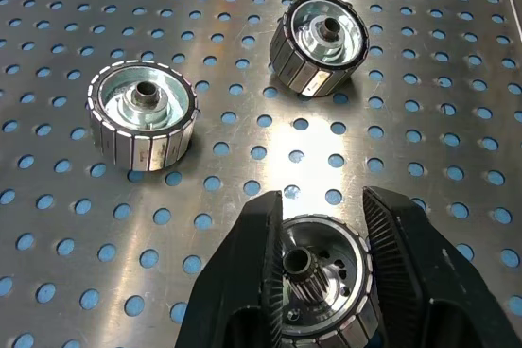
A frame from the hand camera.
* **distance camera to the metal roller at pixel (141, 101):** 5 inches
